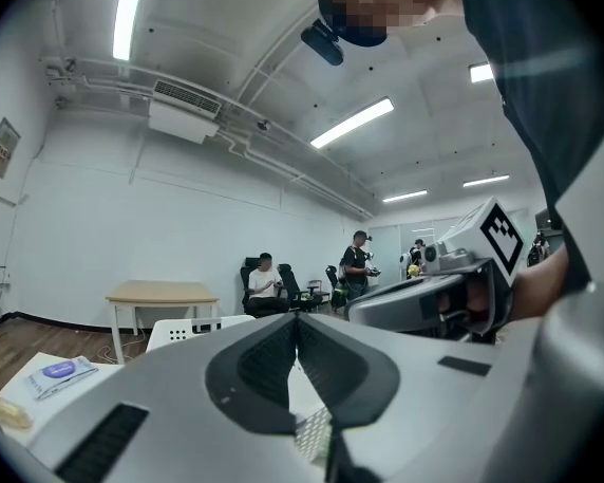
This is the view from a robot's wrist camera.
In the comparison between the spot at [203, 181] and the basket near [199, 329], the closer to the camera is the basket near [199, 329].
The z-distance from the camera to the spot at [266, 186] is 10 feet.
The depth at the spot at [249, 244] is 9 feet.
